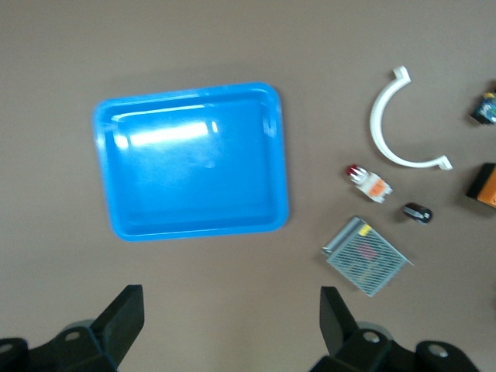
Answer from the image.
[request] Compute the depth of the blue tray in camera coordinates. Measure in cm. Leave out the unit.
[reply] 56.7
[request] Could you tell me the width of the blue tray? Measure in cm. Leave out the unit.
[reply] 33.8
